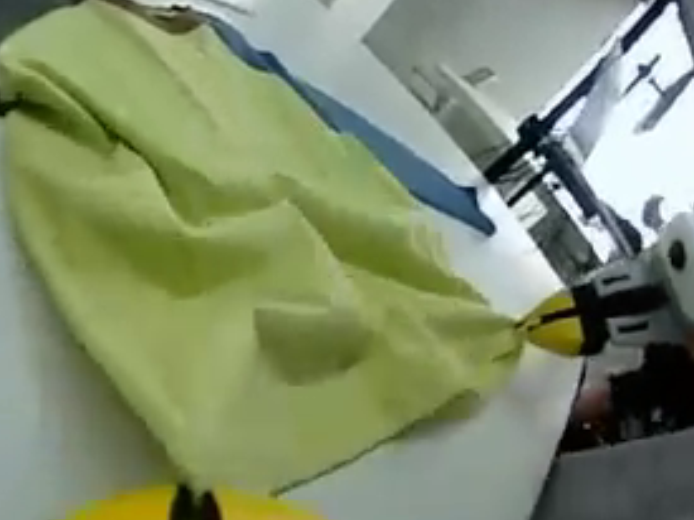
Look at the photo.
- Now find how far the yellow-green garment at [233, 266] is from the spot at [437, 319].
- My estimate is 14.3 centimetres.
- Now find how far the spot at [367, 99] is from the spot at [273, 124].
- My estimate is 32.6 centimetres.
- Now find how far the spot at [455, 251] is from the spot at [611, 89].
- My estimate is 85.3 centimetres.
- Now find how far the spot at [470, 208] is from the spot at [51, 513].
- My estimate is 61.3 centimetres.
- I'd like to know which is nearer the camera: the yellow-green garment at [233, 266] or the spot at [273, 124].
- The yellow-green garment at [233, 266], it seems.
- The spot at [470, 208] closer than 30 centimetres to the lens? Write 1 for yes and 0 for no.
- 0
